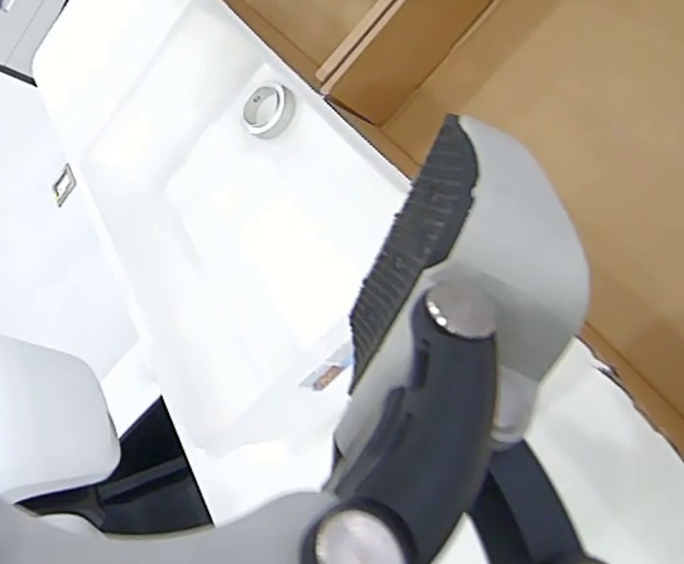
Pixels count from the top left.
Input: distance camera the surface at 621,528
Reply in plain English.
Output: Looking through the camera, the surface at 621,528 is about 0.355 metres away.
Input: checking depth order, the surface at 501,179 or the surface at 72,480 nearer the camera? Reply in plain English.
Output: For the surface at 501,179 versus the surface at 72,480, closer to the camera is the surface at 501,179.
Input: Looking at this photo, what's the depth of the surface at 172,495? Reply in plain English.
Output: Seen from the camera, the surface at 172,495 lies at a depth of 0.991 metres.
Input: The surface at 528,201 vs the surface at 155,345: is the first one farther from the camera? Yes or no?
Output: no
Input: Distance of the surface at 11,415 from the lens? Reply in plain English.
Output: In camera coordinates, the surface at 11,415 has a depth of 0.530 metres.
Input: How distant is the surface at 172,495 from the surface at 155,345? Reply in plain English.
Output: The direct distance between the surface at 155,345 and the surface at 172,495 works out to 0.520 metres.
